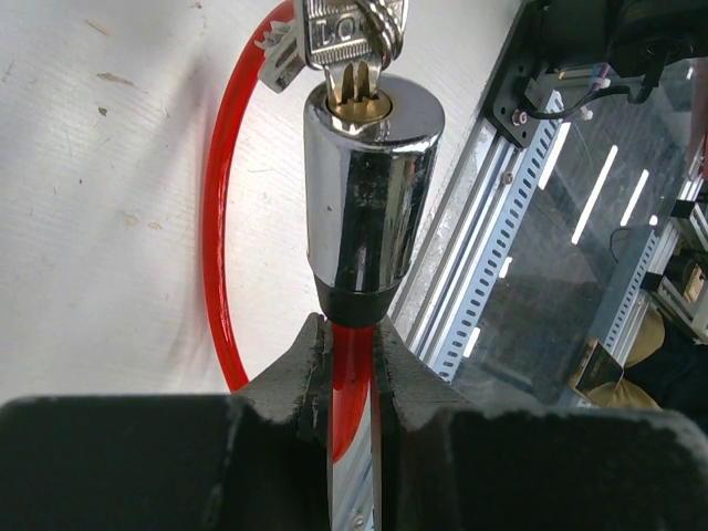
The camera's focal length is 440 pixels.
please estimate depth for the spot at pixel (233, 142)
(in mm)
232 millimeters
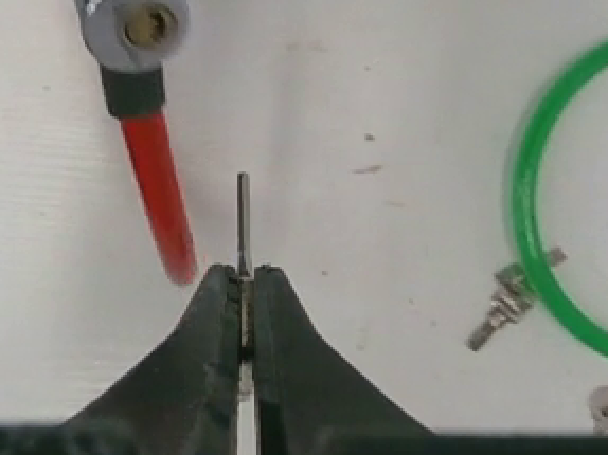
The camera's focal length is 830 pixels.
please estimate depth for the spot at pixel (376, 403)
(in mm)
88 millimeters
